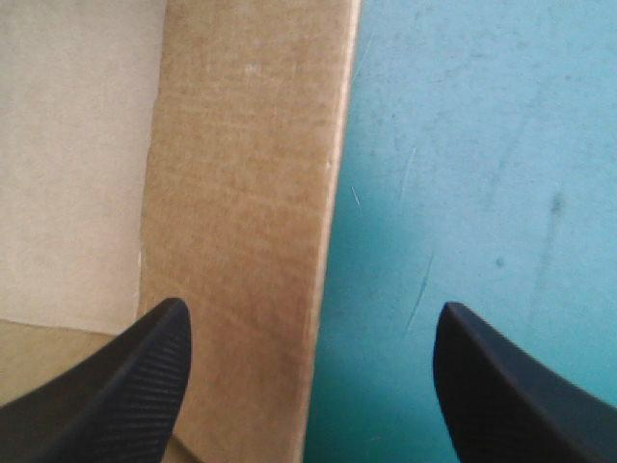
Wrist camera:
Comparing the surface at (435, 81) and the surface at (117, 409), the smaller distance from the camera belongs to the surface at (117, 409).
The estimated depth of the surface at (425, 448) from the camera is 0.238 m.
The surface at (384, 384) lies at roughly 0.237 m from the camera.
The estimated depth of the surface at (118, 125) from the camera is 0.232 m.
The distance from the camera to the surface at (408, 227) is 0.231 m.
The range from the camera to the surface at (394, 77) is 0.226 m.
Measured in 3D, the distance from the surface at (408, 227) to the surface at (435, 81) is 0.070 m.
